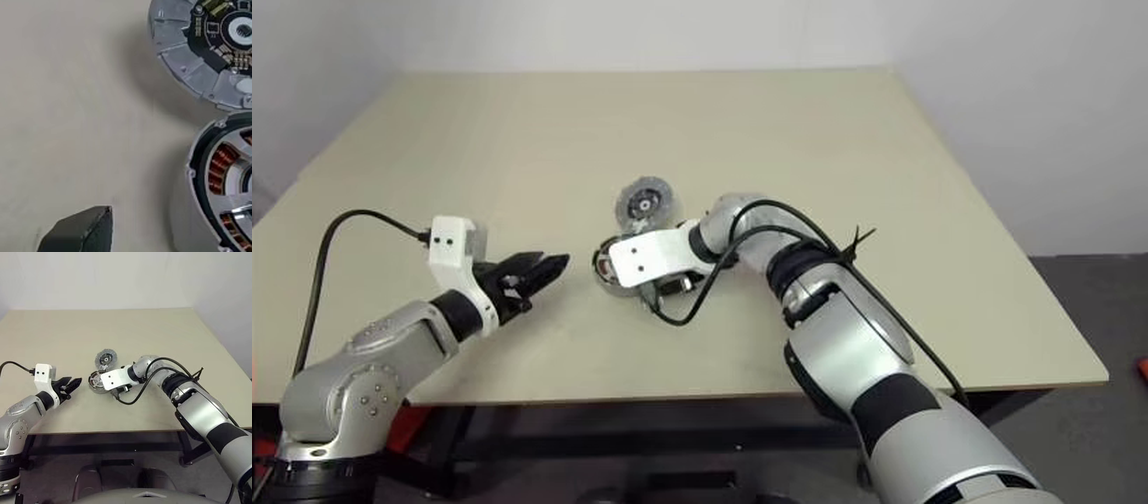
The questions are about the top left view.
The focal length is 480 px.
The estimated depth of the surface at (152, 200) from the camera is 7 inches.
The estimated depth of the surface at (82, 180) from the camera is 7 inches.
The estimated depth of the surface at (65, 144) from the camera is 8 inches.
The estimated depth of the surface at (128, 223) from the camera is 7 inches.
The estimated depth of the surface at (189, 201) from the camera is 6 inches.
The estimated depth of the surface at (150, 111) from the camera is 9 inches.
